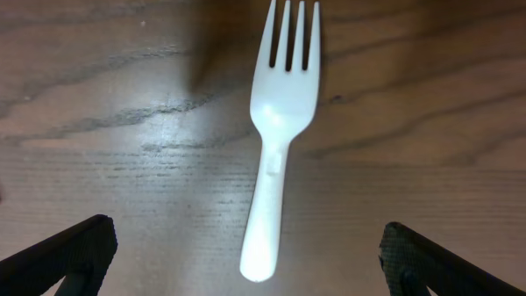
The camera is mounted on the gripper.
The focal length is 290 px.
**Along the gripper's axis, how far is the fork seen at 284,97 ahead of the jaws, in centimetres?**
4 cm forward.

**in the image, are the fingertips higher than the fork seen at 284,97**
No.

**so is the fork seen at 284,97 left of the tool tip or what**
no

